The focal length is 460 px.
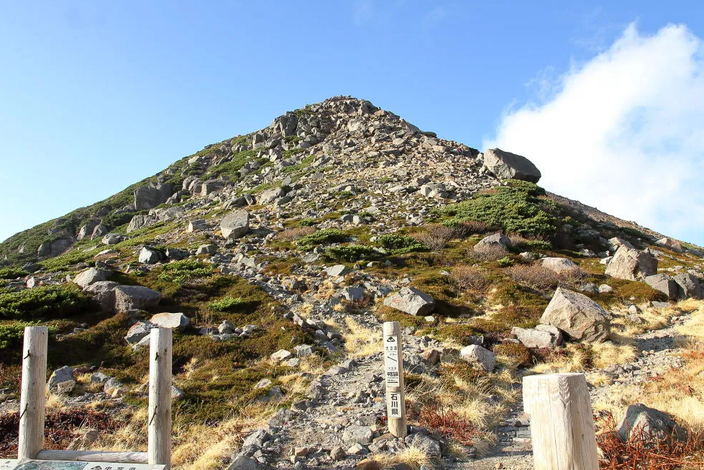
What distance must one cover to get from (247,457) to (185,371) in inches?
245

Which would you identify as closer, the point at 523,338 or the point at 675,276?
the point at 523,338

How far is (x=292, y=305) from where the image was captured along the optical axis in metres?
17.2

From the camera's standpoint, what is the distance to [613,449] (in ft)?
20.2

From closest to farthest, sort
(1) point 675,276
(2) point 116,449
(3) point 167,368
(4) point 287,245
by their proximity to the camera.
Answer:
(3) point 167,368 → (2) point 116,449 → (1) point 675,276 → (4) point 287,245

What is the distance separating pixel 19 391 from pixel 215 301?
6855mm

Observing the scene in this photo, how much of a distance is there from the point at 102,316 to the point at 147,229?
91.5 feet

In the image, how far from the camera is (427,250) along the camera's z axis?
79.2 feet

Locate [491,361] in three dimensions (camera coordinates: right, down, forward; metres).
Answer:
(3.69, 3.35, 12.03)

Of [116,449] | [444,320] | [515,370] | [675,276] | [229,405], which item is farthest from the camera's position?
[675,276]

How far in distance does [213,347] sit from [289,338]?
2.20 meters

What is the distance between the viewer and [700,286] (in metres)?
18.4

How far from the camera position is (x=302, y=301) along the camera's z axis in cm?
1761

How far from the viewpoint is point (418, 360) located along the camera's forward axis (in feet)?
38.5

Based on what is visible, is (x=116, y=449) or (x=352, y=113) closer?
(x=116, y=449)

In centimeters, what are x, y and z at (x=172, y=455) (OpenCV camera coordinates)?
(-296, 363, 765)

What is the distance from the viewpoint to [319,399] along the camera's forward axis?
10.2 meters

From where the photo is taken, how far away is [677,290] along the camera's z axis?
17.8 m

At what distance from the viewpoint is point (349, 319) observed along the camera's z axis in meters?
16.1

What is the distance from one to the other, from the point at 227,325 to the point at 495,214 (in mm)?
19156

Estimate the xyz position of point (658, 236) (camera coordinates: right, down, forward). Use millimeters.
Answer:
(27405, 123, 40201)

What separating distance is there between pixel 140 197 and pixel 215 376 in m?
51.0

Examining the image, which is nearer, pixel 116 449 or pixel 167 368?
pixel 167 368
